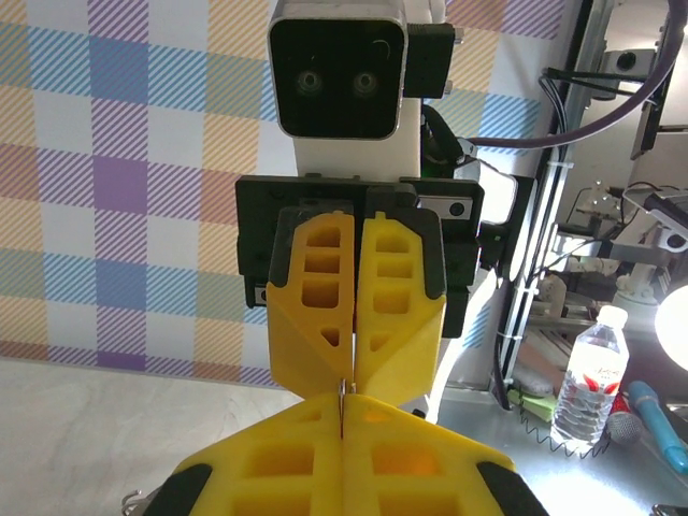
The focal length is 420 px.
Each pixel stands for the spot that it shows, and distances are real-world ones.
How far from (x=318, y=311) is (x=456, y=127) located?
2.086 feet

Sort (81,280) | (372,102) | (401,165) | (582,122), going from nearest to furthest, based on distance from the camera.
(372,102) → (401,165) → (582,122) → (81,280)

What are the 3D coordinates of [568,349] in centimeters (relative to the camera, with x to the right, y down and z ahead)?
(56.3, 22.1, 102.5)

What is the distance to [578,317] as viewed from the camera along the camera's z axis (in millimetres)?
1192

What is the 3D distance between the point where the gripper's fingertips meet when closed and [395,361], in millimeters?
23

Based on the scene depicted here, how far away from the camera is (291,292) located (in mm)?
121

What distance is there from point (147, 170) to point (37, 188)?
189 mm

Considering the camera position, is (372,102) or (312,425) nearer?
(312,425)

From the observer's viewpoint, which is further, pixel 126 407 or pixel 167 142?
pixel 167 142

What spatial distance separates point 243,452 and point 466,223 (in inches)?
5.49

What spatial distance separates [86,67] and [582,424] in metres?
0.928

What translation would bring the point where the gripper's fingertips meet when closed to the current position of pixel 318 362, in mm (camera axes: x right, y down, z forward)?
(-6, -9, 15)

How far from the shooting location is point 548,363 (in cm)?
86.1

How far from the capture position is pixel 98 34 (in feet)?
2.061

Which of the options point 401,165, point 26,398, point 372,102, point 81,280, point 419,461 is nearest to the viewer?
point 419,461

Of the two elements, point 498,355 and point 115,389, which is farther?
point 498,355

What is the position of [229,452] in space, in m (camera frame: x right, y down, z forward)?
(-0.017, 0.031, 0.067)

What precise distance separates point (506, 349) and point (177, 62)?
72.1cm

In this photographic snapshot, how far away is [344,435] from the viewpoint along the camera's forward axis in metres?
0.072

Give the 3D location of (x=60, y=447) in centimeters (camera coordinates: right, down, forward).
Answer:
(-34.9, 23.7, 52.5)

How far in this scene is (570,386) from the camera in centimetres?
63.5

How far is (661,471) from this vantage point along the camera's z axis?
629mm

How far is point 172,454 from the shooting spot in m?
0.540

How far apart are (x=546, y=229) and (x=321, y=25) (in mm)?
660

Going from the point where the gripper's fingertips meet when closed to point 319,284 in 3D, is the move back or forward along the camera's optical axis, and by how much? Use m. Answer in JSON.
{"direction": "forward", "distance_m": 0.032}

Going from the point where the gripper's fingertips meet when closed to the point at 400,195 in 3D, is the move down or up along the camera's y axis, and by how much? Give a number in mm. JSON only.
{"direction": "up", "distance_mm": 59}

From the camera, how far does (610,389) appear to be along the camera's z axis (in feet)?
1.980
